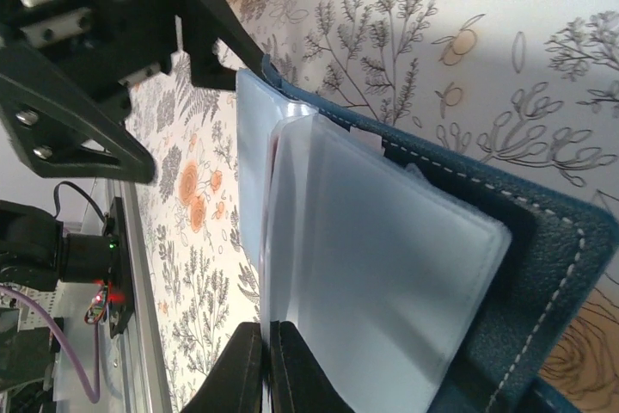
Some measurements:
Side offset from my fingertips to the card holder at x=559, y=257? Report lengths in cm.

4.9 right

